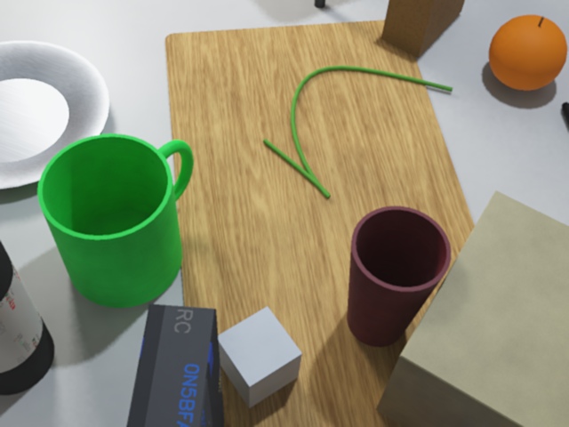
Which is nearer to us in this shot, the point at (201, 407) or the cup at pixel (397, 261)? Tell me briefly. the point at (201, 407)
Which has more distance from the camera: the mug at pixel (115, 203) or the point at (421, 329)? Answer in a sentence. The mug at pixel (115, 203) is the farther one.
Is the point at (212, 138) nearer the camera than the cube at pixel (259, 357) is? No.
camera to the point at (23, 72) distance pls
Answer in a sentence. It's about 678 mm away.
Taking depth into account, what's the distance between the cup at pixel (397, 261) and the mug at pixel (115, 203)? Tell me briefly. Roughly 235 mm in a straight line.
